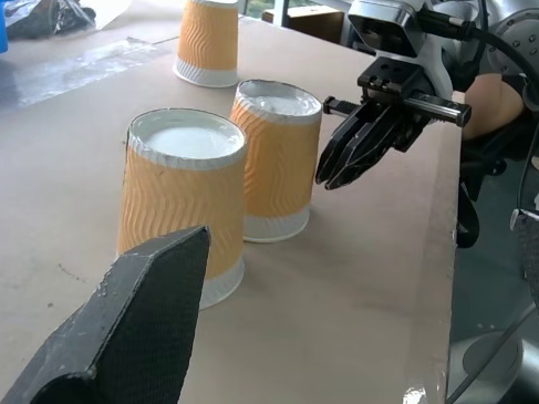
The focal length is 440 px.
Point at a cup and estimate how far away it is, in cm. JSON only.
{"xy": [185, 158], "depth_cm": 20.1}
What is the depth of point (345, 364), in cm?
22.3
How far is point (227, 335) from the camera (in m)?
0.22
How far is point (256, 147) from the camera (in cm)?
27.0
